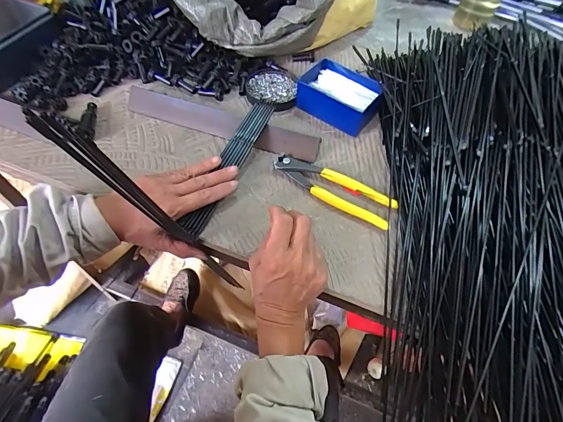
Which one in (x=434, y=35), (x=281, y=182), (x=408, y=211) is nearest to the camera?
(x=408, y=211)

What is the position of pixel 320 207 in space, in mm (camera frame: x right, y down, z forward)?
(48, -4, 434)

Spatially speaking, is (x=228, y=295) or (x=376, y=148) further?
(x=228, y=295)

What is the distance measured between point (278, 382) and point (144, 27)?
0.56 metres

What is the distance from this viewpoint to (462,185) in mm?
397

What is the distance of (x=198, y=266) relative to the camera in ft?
3.52

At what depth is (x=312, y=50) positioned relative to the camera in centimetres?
60.8

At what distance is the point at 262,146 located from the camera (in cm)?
48.1

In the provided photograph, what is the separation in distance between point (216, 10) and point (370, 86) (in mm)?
258

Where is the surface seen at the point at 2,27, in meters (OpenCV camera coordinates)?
(-0.485, -0.320, 0.608)

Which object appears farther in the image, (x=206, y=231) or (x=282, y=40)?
(x=282, y=40)

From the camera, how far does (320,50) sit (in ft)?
2.08

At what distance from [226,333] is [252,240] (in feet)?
2.20

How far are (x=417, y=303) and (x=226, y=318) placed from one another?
763mm

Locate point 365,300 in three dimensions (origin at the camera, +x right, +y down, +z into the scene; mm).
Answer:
(88, 95, 369)

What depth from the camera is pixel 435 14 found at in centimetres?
72.6

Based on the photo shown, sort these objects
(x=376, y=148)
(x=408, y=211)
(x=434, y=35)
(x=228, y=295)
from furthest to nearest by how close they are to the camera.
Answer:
1. (x=228, y=295)
2. (x=434, y=35)
3. (x=376, y=148)
4. (x=408, y=211)

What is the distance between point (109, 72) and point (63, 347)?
0.89 m

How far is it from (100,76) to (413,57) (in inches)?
19.17

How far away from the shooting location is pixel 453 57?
511mm

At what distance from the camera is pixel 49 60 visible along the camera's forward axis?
0.55 metres

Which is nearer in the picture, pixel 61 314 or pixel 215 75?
pixel 215 75

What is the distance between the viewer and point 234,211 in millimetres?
424
